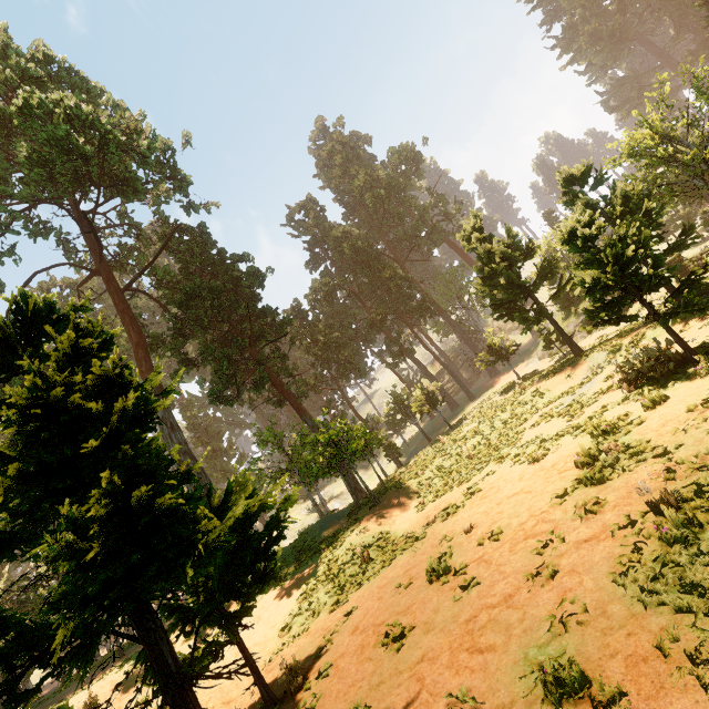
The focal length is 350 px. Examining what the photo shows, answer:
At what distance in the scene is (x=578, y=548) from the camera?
21.8ft

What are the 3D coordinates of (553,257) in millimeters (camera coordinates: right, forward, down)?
(13103, 23359, -6387)

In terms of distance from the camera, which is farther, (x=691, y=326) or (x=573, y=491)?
(x=691, y=326)

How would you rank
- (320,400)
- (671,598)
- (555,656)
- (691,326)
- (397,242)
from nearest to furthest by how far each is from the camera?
(671,598) → (555,656) → (691,326) → (397,242) → (320,400)

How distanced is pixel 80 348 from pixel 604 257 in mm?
13604

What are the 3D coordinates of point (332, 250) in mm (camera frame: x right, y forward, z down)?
(-3230, 53000, -15486)

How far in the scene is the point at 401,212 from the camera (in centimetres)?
4853

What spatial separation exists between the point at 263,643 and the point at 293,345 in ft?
77.1

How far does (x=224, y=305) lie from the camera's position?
27906 mm

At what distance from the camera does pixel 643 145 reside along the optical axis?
60.8ft

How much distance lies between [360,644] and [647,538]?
6683mm

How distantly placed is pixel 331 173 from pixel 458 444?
46882mm

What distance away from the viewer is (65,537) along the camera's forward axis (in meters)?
2.84

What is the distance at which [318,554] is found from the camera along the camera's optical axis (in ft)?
55.1

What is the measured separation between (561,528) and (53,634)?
8.78 m

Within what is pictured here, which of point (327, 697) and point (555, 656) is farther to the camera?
point (327, 697)

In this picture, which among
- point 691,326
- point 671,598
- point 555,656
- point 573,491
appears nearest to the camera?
point 671,598

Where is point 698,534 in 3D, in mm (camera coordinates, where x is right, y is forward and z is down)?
(5071, 5227, 2654)

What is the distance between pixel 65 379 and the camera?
3982 millimetres

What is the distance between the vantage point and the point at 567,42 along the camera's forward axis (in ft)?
221

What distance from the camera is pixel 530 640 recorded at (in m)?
5.43

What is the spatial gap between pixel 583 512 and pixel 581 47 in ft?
310

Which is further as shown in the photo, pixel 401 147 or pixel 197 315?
pixel 401 147
